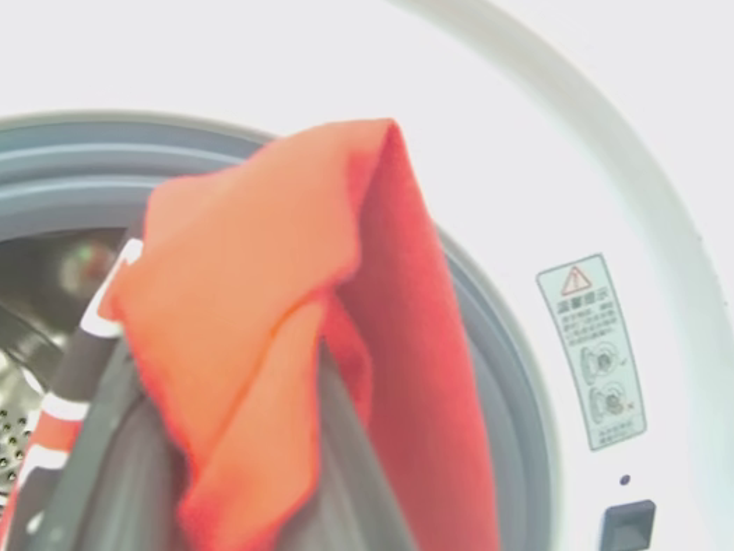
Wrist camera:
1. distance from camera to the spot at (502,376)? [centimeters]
26.4 cm
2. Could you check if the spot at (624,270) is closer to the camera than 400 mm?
yes
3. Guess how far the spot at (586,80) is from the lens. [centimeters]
22.4 cm
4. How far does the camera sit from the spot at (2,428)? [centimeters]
58.5 cm
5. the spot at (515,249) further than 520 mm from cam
no
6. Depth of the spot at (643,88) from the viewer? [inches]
9.1 in
